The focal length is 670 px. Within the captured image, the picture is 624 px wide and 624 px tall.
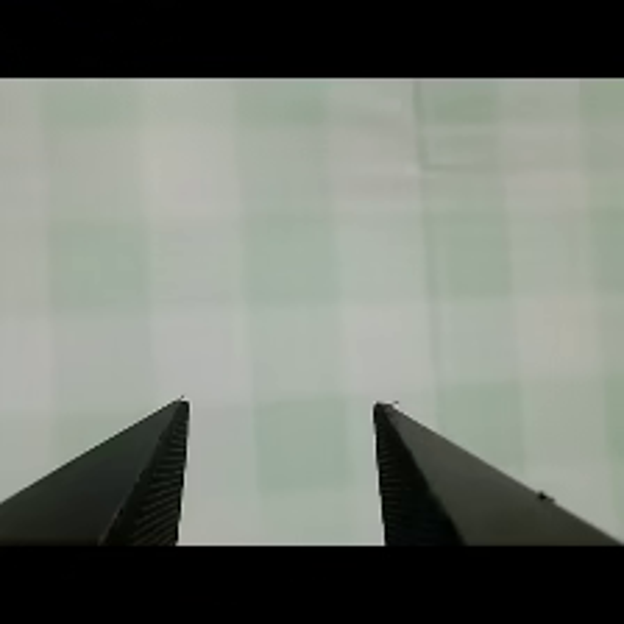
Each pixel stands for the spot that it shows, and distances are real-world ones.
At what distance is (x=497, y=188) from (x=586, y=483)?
13.7cm

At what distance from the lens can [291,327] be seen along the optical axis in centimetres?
28.2

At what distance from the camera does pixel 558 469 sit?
0.966 ft

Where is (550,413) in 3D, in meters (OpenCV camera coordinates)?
(0.115, 0.040, 0.296)

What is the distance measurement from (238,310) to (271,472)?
0.225 ft

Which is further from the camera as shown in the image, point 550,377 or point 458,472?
point 550,377

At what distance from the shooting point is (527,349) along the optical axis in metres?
0.296

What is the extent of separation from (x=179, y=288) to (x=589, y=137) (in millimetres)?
196

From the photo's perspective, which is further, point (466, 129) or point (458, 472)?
point (466, 129)

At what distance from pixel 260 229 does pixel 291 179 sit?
1.00 inches

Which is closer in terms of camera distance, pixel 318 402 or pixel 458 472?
pixel 458 472

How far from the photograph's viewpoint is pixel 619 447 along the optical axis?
0.981ft

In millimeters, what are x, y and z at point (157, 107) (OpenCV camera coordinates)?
(-56, -90, 279)

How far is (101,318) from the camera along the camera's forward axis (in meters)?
0.272

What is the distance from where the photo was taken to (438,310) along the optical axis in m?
0.292

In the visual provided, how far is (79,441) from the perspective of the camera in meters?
0.268

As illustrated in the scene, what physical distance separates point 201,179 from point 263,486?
0.428ft

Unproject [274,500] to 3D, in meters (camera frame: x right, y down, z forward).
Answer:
(-0.007, 0.073, 0.277)

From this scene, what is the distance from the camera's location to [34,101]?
0.273m

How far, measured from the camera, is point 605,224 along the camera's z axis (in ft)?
0.998

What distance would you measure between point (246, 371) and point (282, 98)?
0.384 ft
